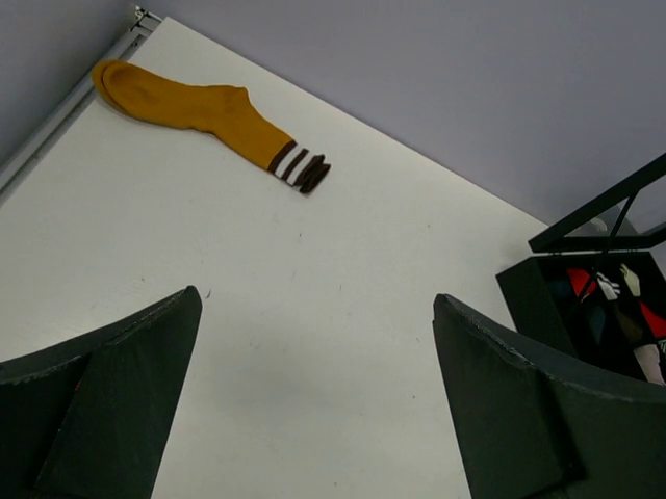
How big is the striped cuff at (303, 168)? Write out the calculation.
Real size ≈ 6.9 cm
Edge pixels: (280, 152), (320, 179)
Size in pixels = √((320 - 280)² + (179 - 152)²) = 48 px
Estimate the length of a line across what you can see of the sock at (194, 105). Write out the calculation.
Real size ≈ 32.0 cm
Edge pixels: (100, 63), (329, 165)
Size in pixels = √((329 - 100)² + (165 - 63)²) = 251 px
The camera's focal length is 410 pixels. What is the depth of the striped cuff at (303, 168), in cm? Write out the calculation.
Distance from the camera = focal length · real size / size in pixels = 410 · 6.9 / 48 = 58.9 cm
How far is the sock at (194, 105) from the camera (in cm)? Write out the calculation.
Distance from the camera = focal length · real size / size in pixels = 410 · 32.0 / 251 = 52.3 cm
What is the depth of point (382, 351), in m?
0.515
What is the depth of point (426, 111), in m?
0.652
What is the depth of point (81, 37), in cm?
50.4
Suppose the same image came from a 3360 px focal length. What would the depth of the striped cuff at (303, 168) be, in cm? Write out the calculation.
Distance from the camera = focal length · real size / size in pixels = 3360 · 6.9 / 48 = 483.0 cm
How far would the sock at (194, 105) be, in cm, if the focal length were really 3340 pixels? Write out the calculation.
Distance from the camera = focal length · real size / size in pixels = 3340 · 32.0 / 251 = 425.8 cm
